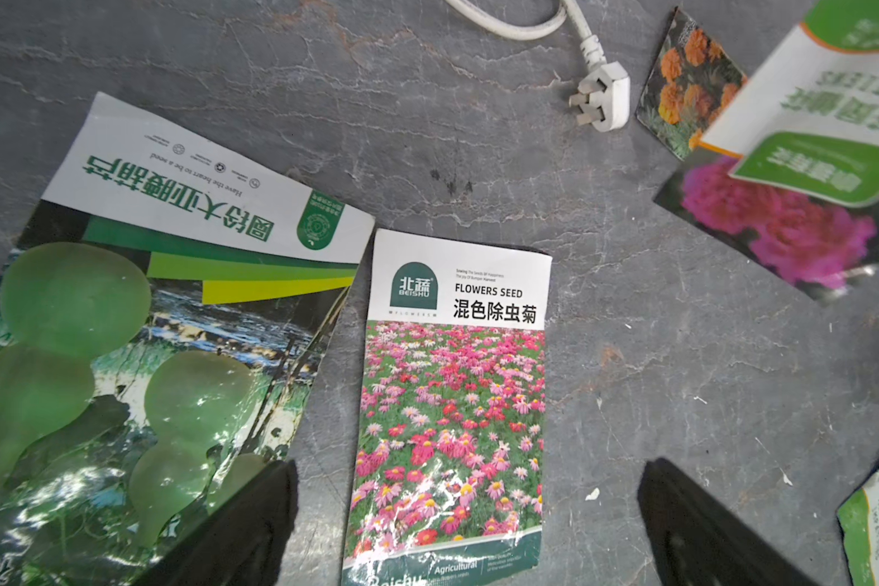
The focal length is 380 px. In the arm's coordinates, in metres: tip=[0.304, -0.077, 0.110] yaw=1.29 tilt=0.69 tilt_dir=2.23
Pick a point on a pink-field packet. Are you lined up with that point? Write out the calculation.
Pink-field packet: pixel (445, 498)
Where the gripper would land, going straight down: (379, 383)
Gap right in the picture ≈ 0.036 m
Gap up in the picture ≈ -0.060 m
Picture right, in the arm's axes = (cos(yaw), sin(yaw)) = (cos(1.29), sin(1.29)) = (0.277, 0.961)
Picture up, in the arm's axes = (-sin(yaw), cos(yaw)) = (-0.961, 0.277)
Move = gap right × picture right + gap up × picture up = 0.036 × (0.277, 0.961) + (-0.060) × (-0.961, 0.277) = (0.068, 0.018) m
New position = tip + move = (0.304, -0.077) + (0.068, 0.018) = (0.372, -0.059) m
Length of the move = √(0.068² + 0.018²) = 0.070 m
Lined up (within 0.02 m)? 0.070 ≥ 0.02, so no
